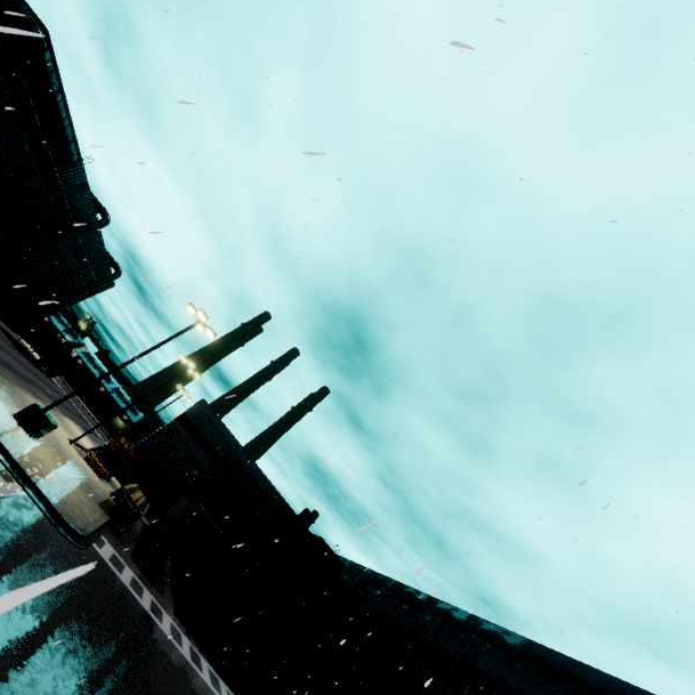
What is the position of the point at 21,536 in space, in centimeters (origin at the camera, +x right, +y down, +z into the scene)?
(-899, 521, 1003)

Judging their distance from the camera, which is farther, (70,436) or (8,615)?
(70,436)

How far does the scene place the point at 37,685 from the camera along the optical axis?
6.48 meters

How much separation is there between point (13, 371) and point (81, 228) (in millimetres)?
21646

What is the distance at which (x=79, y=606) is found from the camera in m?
10.1

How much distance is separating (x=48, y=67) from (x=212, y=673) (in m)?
40.8

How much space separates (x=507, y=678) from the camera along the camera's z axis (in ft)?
56.9

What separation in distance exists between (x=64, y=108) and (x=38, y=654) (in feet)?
129

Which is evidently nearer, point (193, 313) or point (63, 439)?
point (193, 313)

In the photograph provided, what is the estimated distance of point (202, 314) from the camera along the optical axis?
21.1m

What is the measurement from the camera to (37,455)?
16152 millimetres

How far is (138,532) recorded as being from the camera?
2713 centimetres

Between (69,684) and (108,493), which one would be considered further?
(108,493)

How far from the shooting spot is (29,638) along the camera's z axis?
7.22 meters

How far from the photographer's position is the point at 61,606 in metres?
9.21

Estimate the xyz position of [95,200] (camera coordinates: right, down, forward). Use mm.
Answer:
(-30989, -17971, 45001)

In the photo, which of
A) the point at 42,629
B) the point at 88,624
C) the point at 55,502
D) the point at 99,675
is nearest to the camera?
the point at 42,629

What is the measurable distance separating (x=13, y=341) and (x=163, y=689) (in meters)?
52.0

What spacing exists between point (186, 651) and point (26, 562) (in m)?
10.5

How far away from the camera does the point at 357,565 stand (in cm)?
3401

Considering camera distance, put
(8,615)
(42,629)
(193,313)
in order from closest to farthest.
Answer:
(8,615) → (42,629) → (193,313)

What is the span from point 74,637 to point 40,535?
398cm

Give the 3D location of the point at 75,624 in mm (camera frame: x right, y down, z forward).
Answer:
(-6894, 7021, 9208)
